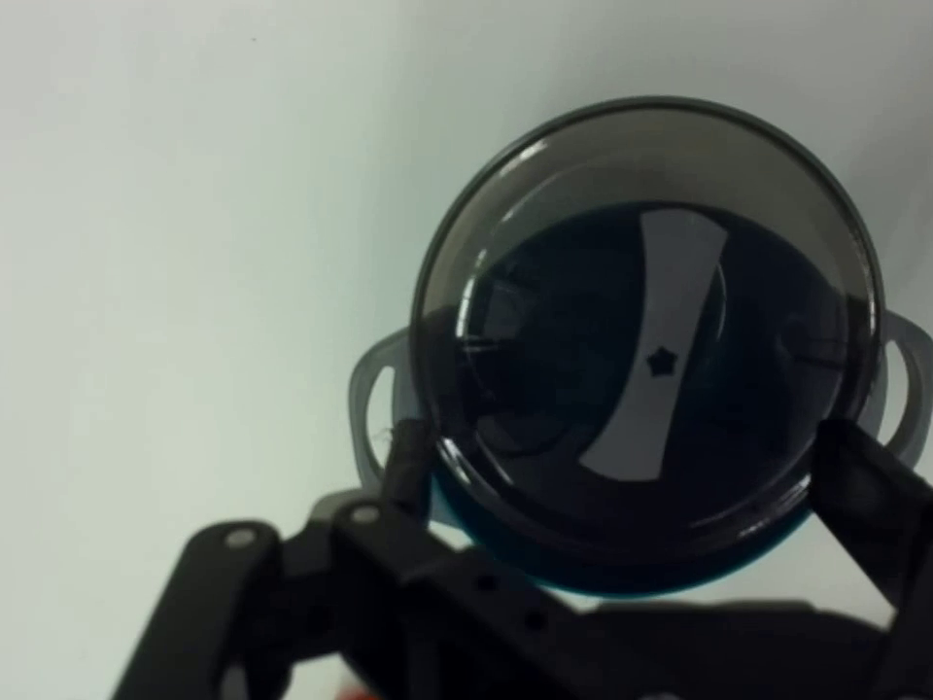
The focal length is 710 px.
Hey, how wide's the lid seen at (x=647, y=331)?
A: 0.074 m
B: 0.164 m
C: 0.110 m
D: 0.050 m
C

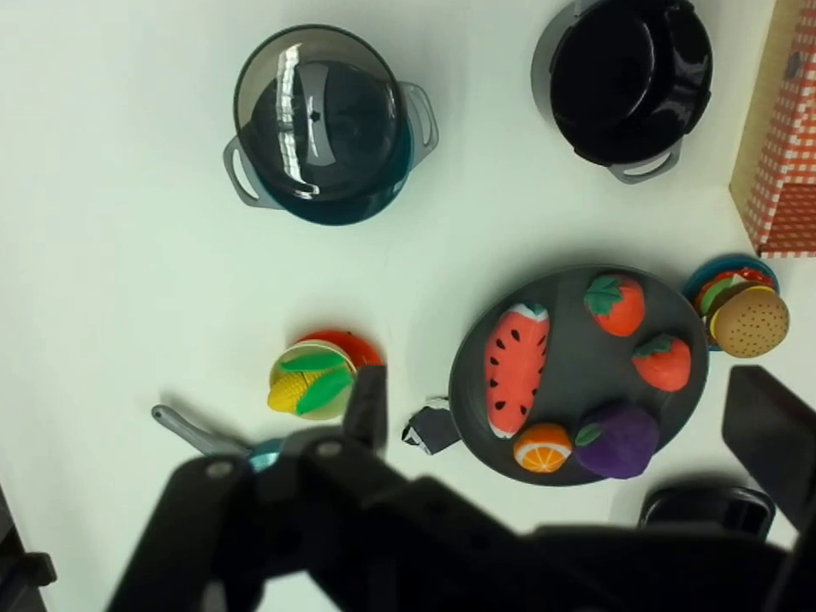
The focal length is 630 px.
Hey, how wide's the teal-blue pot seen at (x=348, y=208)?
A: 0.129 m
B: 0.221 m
A

